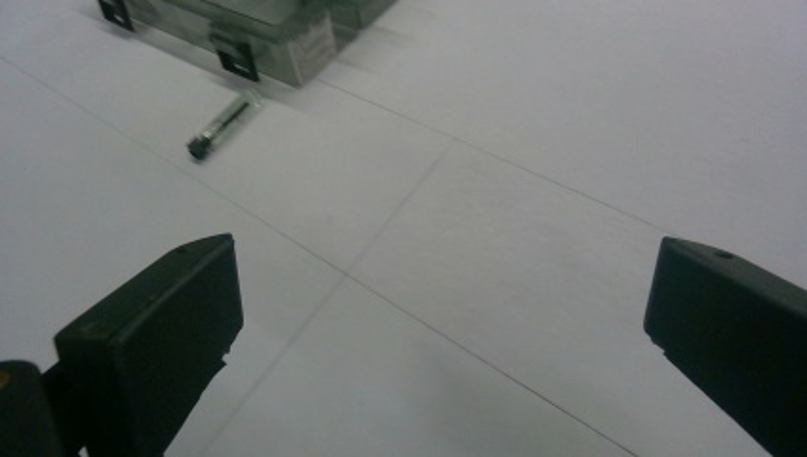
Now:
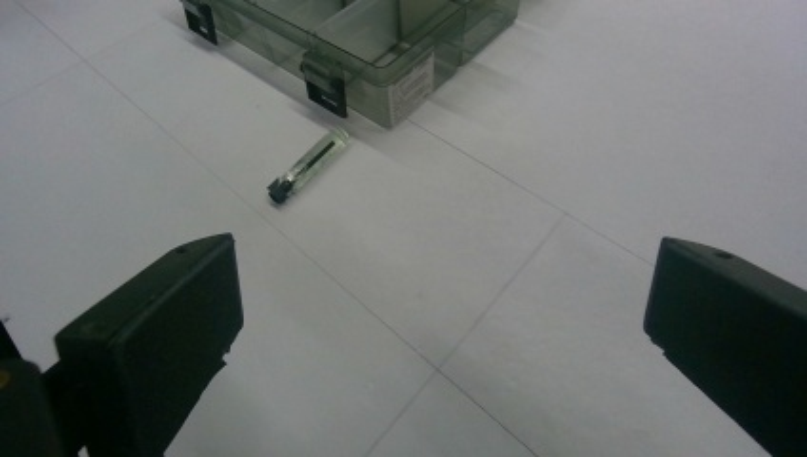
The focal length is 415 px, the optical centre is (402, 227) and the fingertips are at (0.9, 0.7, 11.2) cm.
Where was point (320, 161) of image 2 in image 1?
[237, 120]
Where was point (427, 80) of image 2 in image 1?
[328, 41]
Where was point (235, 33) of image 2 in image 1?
[151, 20]
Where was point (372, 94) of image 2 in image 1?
[279, 57]
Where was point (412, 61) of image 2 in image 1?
[307, 20]
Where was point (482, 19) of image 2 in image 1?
out of view
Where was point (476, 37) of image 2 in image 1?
[373, 5]
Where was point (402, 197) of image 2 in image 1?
[312, 142]
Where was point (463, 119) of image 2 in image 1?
[365, 73]
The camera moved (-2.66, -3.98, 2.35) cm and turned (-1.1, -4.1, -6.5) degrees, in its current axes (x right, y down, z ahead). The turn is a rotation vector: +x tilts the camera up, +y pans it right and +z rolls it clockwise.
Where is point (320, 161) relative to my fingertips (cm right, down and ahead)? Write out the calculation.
In image 1: (237, 120)
Lens distortion: small
Corrected for the turn = (237, 120) rotated by (1.1, 4.1, 6.5) degrees = (283, 98)
Parallax in y = 98 - 161 = -63 px
Pixels from centre = 98 - 227 = -129 px
Depth = (focal length * move down - pixels from centre * move ahead) / parallax = (415 * (-3.98) - (-129) * 2.35) / (-63) = (-1651.7 - (-303.15)) / (-63) = -1348.55 / (-63) = 21.4 cm
Right of the camera = (x - centre x) * depth / focal length = (320 - 402) * 21.4 / 415 = -4.2 cm
Down from the camera = (y - centre y) * depth / focal length = (161 - 227) * 21.4 / 415 = -3.4 cm
From the fingertips = (right, down, depth) - fingertips = (-4.2, -3.4, 21.4) - (0.9, 0.7, 11.2) = (-5.1, -4.1, 10.2) cm
If I closed now, would that point be between the fingertips? no
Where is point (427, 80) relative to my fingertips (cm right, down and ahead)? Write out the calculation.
In image 1: (328, 41)
Lens distortion: small
Corrected for the turn = (328, 41) rotated by (1.1, 4.1, 6.5) degrees = (380, 27)
Parallax in y = 27 - 80 = -53 px
Pixels from centre = 27 - 227 = -200 px
Depth = (focal length * move down - pixels from centre * move ahead) / parallax = (415 * (-3.98) - (-200) * 2.35) / (-53) = (-1651.7 - (-470)) / (-53) = -1181.7 / (-53) = 22.3 cm
Right of the camera = (x - centre x) * depth / focal length = (427 - 402) * 22.3 / 415 = 1.3 cm
Down from the camera = (y - centre y) * depth / focal length = (80 - 227) * 22.3 / 415 = -7.9 cm
From the fingertips = (right, down, depth) - fingertips = (1.3, -7.9, 22.3) - (0.9, 0.7, 11.2) = (0.4, -8.6, 11.1) cm
If I closed now, would that point be between the fingertips? no
